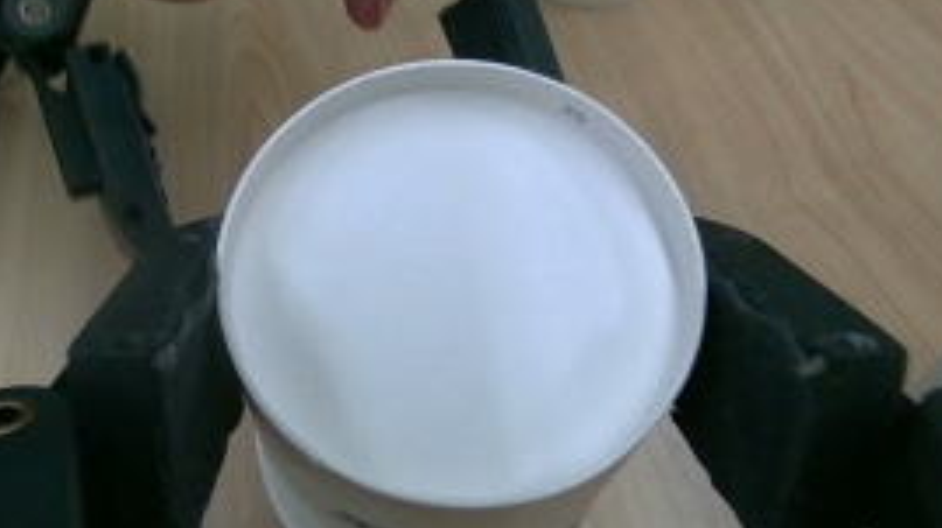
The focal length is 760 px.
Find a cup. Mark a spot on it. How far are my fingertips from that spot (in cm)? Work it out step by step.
Where the fingertips would meet: at (446, 288), depth ≈ 11.2 cm
Cup: at (463, 257), depth ≈ 8.8 cm
Forward = object depth - fingertip depth = 8.8 - 11.2 = -2.4 cm
Right of the fingertips ≈ 0.0 cm
Down from the fingertips ≈ -0.5 cm
Distance = sqrt(forward^2 + right^2 + down^2) = sqrt((-2.4)^2 + 0.0^2 + (-0.5)^2) = 2.5 cm
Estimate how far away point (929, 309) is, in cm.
22.4
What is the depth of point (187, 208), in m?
0.295
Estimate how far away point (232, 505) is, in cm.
22.3
